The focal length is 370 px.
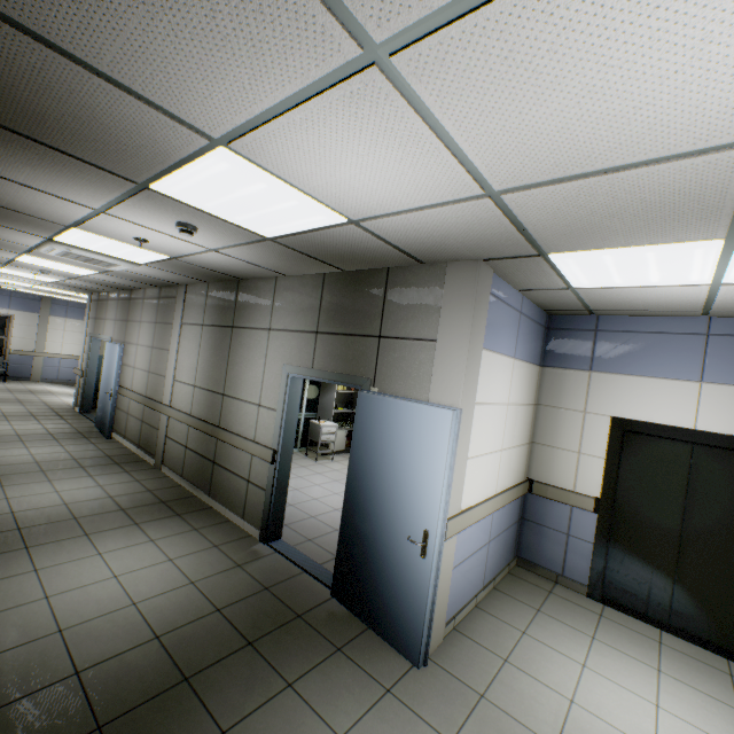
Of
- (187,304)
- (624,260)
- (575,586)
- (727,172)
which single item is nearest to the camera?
(727,172)

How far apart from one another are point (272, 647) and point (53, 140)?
3697 mm

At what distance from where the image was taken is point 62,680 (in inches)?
94.2

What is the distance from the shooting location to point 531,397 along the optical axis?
460cm

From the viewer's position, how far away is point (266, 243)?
3.37 metres

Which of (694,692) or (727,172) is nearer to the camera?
(727,172)

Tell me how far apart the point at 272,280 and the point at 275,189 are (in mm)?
2703

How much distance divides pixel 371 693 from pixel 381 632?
53 centimetres

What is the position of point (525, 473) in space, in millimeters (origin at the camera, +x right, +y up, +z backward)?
(2058, -1374, -4754)

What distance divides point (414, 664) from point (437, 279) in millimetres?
3142

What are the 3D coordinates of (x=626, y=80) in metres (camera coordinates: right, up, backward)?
(0.81, 0.89, -1.15)

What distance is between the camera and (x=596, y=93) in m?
1.21

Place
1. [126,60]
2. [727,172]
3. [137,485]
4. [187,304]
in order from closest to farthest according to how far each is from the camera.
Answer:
[126,60] < [727,172] < [137,485] < [187,304]

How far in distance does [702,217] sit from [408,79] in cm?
171

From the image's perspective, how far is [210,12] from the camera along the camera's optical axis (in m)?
1.10

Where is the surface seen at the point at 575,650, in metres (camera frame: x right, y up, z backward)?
(1.89, -2.57, -3.33)

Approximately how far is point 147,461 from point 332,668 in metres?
5.57

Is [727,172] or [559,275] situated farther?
[559,275]

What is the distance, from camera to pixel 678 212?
187 centimetres

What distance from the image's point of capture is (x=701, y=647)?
362cm

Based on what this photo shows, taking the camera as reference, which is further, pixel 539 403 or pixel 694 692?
pixel 539 403

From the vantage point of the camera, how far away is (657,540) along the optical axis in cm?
400

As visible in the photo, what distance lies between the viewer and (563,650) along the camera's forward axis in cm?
331
